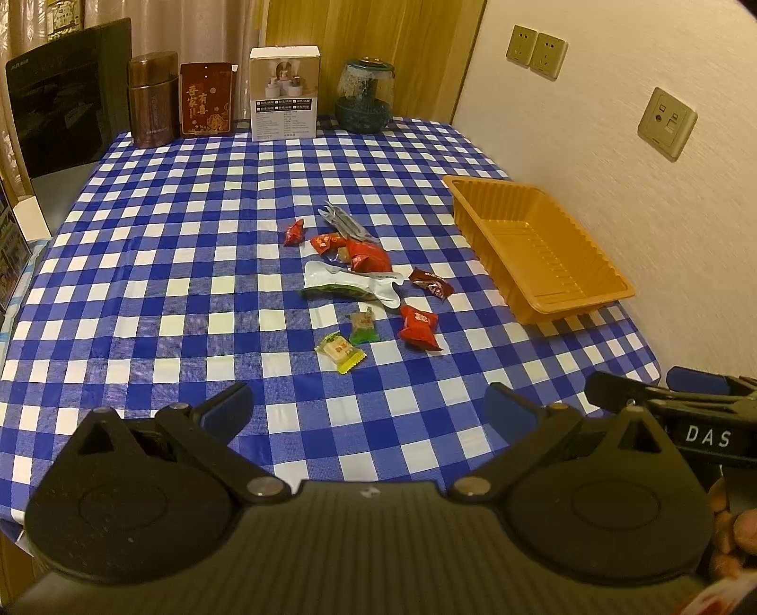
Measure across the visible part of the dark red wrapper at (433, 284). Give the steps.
Physical size: about 5.5 cm
Opposite edges: (412, 273), (451, 294)
Apparent size = sqrt((451 - 412)^2 + (294 - 273)^2) = 44 px
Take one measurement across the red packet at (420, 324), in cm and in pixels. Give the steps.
Physical size: about 4.1 cm
Opposite edges: (419, 348), (421, 310)
Apparent size = sqrt((421 - 419)^2 + (348 - 310)^2) = 38 px
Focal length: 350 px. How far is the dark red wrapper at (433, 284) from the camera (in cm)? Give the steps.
Depth = focal length * physical size / apparent size = 350 * 5.5 / 44 = 43.8 cm
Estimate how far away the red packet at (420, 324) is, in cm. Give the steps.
Depth = focal length * physical size / apparent size = 350 * 4.1 / 38 = 37.8 cm
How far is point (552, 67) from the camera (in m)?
0.51
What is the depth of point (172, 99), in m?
0.55
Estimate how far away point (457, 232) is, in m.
0.53
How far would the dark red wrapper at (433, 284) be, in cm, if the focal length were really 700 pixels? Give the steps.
Depth = focal length * physical size / apparent size = 700 * 5.5 / 44 = 87.5 cm
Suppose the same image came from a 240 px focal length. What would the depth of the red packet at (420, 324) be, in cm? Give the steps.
Depth = focal length * physical size / apparent size = 240 * 4.1 / 38 = 25.9 cm
